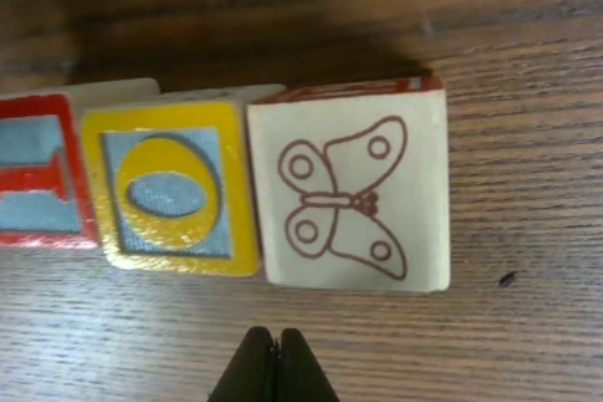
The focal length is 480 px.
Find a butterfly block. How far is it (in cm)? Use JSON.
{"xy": [349, 139], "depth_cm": 7.1}
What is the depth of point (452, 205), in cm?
9.8
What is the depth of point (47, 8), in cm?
11.5
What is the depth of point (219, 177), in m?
0.08
